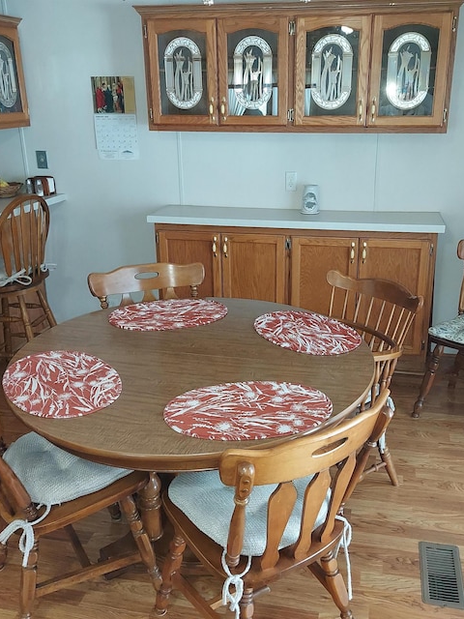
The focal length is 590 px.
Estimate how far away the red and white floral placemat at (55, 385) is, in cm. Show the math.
Endpoints: (2, 384), (122, 384)
Physical size ≈ 34.9 cm
Size in the image = 122 - 2 = 120 px
Distance from the camera = focal length * physical size / size in the image = 590 * 34.9 / 120 = 171.6 cm
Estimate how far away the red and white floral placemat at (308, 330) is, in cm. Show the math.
Endpoints: (254, 323), (361, 343)
Physical size ≈ 38.6 cm
Size in the image = sqrt((361 - 254)^2 + (343 - 323)^2) = 109 px
Distance from the camera = focal length * physical size / size in the image = 590 * 38.6 / 109 = 208.9 cm
